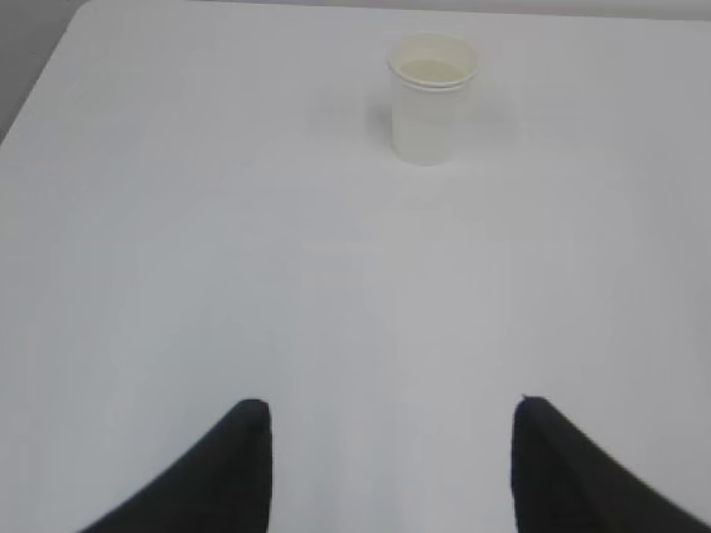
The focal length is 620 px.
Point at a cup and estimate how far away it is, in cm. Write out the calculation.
Location: (434, 66)
Opposite edges: (433, 33), (433, 164)
Apparent size = 164 - 33 = 131 px
Actual size ≈ 10.4 cm
Distance = focal length * actual size / apparent size = 620 * 10.4 / 131 = 49.2 cm
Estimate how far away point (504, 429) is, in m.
0.381
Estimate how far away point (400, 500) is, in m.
0.351
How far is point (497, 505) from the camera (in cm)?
35.1
